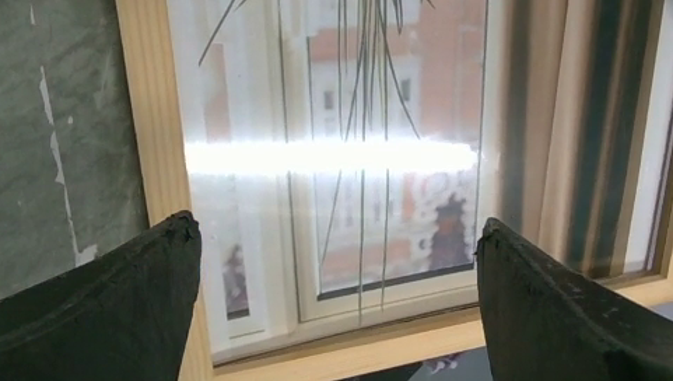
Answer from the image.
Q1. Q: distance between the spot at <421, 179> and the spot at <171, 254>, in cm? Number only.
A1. 22.9

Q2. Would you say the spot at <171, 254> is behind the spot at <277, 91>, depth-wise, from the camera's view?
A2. no

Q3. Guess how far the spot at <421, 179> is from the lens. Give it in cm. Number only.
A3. 33.9

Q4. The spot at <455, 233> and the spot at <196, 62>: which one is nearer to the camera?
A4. spot at <196, 62>

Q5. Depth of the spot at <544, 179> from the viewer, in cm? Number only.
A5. 36.1

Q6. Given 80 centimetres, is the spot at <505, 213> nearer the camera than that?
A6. yes

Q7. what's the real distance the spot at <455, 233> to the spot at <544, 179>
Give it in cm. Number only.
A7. 6.5

